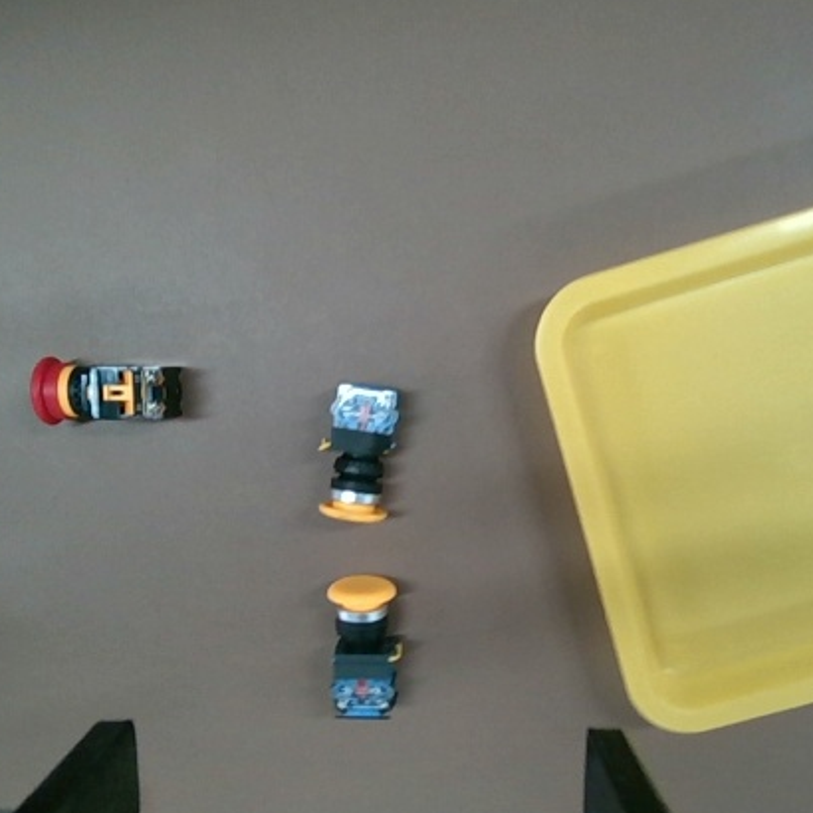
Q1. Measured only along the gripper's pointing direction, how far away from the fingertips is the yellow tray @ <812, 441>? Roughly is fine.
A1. 28 centimeters.

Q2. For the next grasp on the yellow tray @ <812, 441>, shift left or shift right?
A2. Right.

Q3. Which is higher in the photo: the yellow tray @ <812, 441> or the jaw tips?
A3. The yellow tray @ <812, 441>.

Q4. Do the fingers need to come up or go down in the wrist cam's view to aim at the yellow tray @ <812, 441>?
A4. Up.

